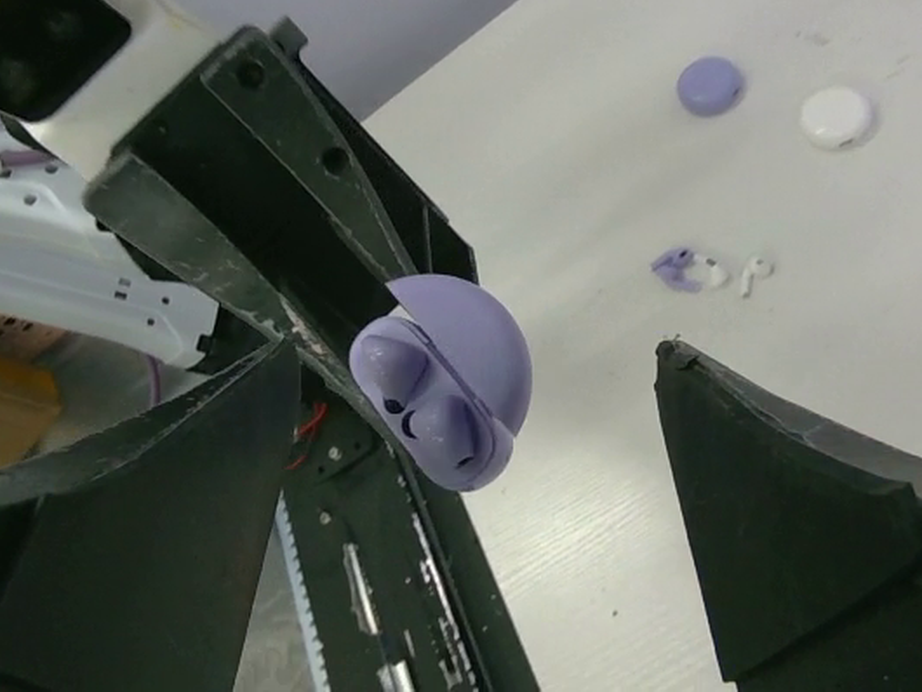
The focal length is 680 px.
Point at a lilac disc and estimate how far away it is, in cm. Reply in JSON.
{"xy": [710, 82], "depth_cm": 54.8}
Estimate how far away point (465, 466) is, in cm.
15.8
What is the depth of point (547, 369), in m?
0.535
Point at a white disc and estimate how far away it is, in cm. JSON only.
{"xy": [837, 117], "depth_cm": 49.2}
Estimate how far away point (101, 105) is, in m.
0.197
